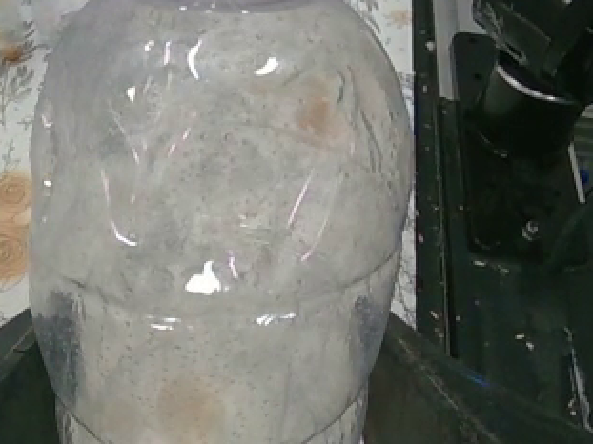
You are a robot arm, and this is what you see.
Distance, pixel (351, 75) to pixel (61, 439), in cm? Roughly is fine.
8 centimetres
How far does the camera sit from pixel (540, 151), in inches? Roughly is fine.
19 inches
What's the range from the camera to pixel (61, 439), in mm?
121 millimetres
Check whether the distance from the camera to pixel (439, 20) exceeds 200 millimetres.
yes
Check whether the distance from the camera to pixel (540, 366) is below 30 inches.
yes
